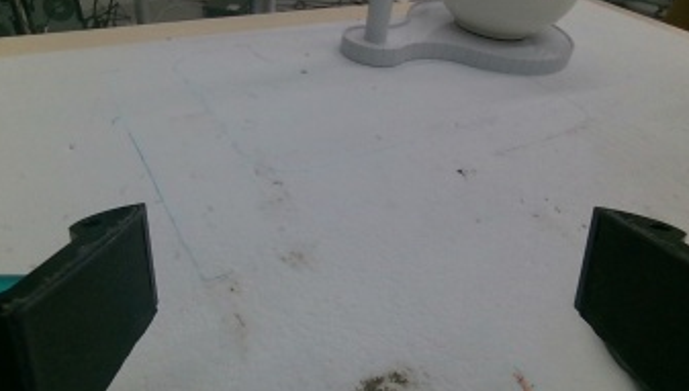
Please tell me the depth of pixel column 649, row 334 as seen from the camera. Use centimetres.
about 7.9 cm
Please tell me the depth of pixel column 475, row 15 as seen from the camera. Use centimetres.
about 41.3 cm
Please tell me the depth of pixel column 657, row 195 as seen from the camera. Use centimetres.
about 29.3 cm
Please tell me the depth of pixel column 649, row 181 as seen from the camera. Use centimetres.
about 30.5 cm
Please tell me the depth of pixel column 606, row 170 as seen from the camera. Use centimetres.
about 30.8 cm
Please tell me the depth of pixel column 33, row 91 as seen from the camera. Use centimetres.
about 28.5 cm
